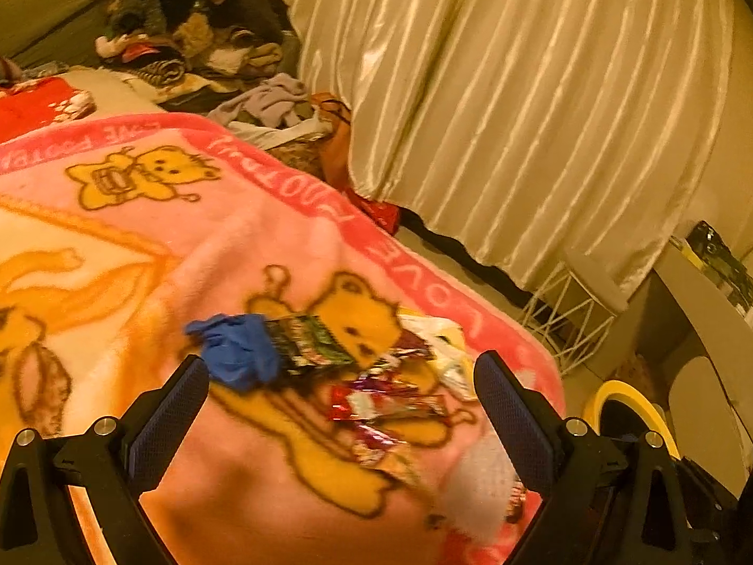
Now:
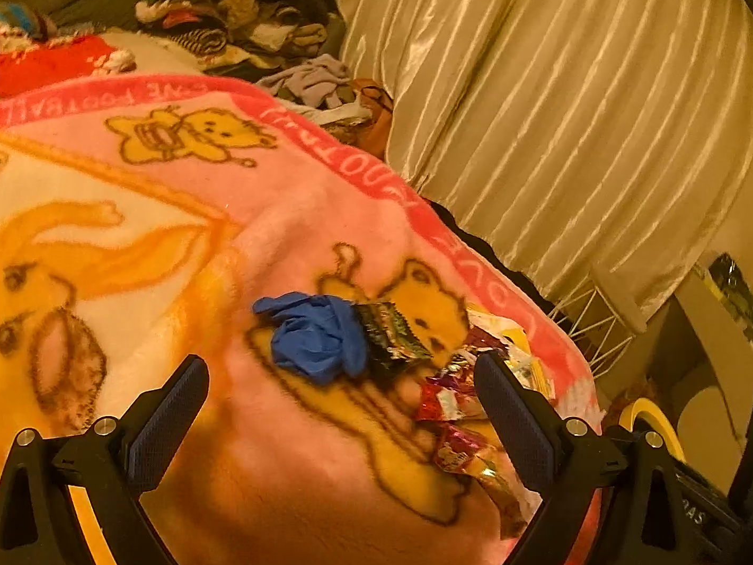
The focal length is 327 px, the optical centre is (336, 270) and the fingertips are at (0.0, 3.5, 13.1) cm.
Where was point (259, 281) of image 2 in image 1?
[191, 307]
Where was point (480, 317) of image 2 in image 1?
[412, 320]
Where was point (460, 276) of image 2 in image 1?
[394, 282]
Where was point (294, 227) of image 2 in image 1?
[226, 255]
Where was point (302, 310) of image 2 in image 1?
[220, 330]
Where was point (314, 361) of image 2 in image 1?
[229, 372]
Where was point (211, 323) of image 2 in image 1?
[148, 346]
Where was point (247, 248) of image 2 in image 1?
[180, 279]
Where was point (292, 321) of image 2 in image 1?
[212, 340]
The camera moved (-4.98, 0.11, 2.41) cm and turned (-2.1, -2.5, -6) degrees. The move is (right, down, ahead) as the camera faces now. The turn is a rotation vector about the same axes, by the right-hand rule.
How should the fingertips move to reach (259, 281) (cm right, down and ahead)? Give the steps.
Same point in image 1: (191, 307)
Lens distortion: too large to triangulate
Depth ≈ 20.6 cm
Right of the camera = (x - centre x) * depth / focal length = (259 - 336) * 20.6 / 327 = -4.9 cm
Down from the camera = (y - centre y) * depth / focal length = (281 - 270) * 20.6 / 327 = 0.7 cm
From the fingertips = (right, down, depth) - fingertips = (-4.9, 0.7, 20.6) - (0.0, 3.5, 13.1) = (-4.9, -2.8, 7.5) cm
Between the fingers? no
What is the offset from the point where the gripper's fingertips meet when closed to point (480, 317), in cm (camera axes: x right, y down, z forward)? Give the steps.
Same point in image 1: (412, 320)
Lens distortion: too large to triangulate
Depth ≈ 26.9 cm
Right of the camera ≈ 12.8 cm
Down from the camera ≈ 4.2 cm
From the fingertips = (right, down, depth) - fingertips = (12.8, 4.2, 26.9) - (0.0, 3.5, 13.1) = (12.8, 0.7, 13.8) cm
Between the fingers? no
